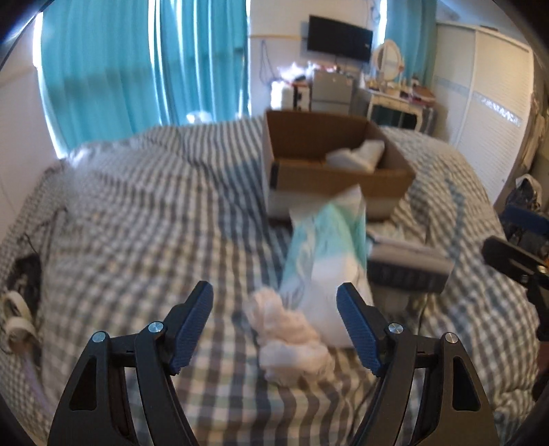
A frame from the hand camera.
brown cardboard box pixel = (329, 178)
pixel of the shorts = Not found
